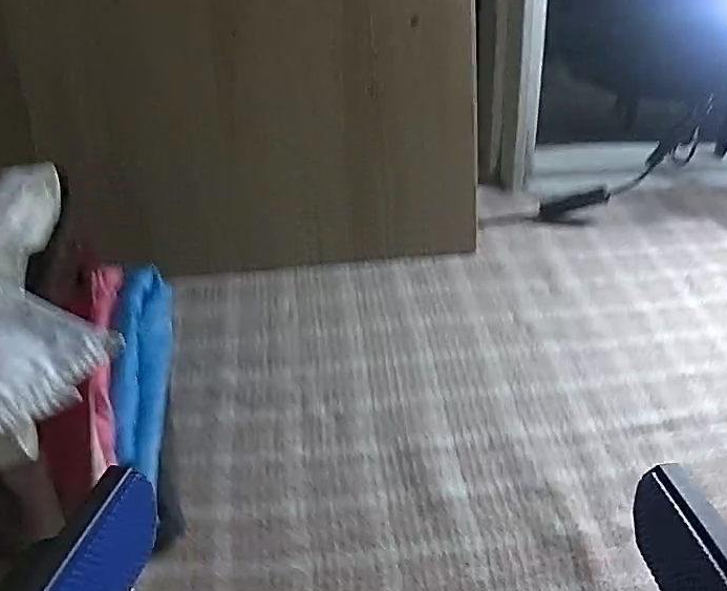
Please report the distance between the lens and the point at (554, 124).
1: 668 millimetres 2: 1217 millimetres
1

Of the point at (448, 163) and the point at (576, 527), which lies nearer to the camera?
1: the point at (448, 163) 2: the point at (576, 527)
2

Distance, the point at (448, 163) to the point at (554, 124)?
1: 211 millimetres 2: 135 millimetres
1

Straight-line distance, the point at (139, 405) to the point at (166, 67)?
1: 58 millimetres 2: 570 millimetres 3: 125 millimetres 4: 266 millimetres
4

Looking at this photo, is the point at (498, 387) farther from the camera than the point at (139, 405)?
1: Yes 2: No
1

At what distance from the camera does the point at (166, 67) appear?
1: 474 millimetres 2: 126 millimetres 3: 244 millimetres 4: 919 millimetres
1

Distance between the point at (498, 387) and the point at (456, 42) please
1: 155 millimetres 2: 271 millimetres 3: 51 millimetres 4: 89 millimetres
2

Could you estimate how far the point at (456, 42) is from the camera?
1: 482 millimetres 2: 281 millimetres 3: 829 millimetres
1

